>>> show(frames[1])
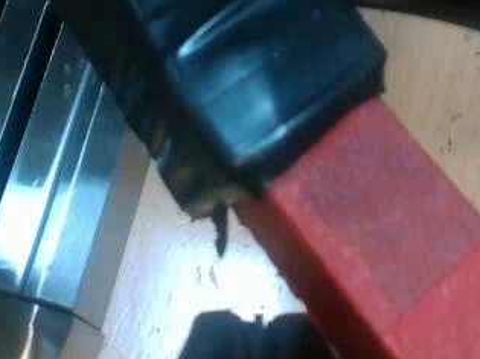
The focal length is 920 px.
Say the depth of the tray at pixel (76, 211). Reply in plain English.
The distance between the lens and the tray at pixel (76, 211) is 9.5 inches.
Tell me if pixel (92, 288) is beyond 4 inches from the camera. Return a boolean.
True
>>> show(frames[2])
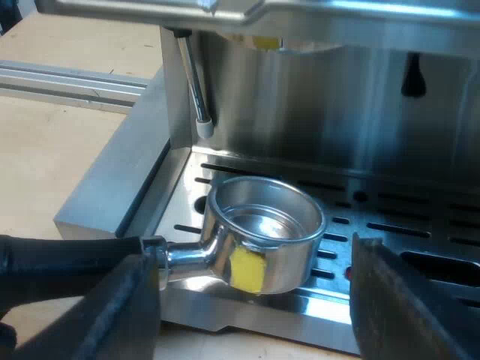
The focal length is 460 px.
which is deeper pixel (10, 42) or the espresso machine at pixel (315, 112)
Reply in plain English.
From the camera's viewpoint, the farther of pixel (10, 42) and the espresso machine at pixel (315, 112) is pixel (10, 42).
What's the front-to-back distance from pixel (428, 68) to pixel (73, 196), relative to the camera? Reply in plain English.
The additional distance from the camera to pixel (73, 196), beyond pixel (428, 68), is 2.8 inches.
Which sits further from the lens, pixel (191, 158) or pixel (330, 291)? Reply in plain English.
From the camera's viewpoint, the farther of pixel (330, 291) and pixel (191, 158) is pixel (191, 158).
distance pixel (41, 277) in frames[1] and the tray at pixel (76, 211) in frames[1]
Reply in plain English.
The segment joining pixel (41, 277) in frames[1] and the tray at pixel (76, 211) in frames[1] has a length of 0.8 inches.
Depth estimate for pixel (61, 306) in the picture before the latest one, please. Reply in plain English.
The estimated depth of pixel (61, 306) in the picture before the latest one from the camera is 9.3 inches.
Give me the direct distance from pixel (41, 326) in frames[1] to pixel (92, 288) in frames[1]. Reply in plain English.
Between pixel (41, 326) in frames[1] and pixel (92, 288) in frames[1], the distance is 0.8 inches.
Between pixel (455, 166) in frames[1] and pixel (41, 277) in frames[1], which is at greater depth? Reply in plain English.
Given pixel (455, 166) in frames[1] and pixel (41, 277) in frames[1], the farther one from the lens is pixel (455, 166) in frames[1].
